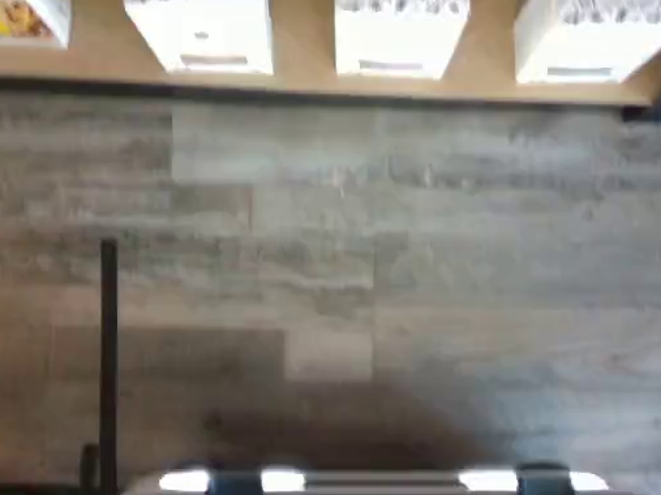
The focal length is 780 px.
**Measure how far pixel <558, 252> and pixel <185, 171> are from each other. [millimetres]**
464 millimetres

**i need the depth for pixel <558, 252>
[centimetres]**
95.2 centimetres

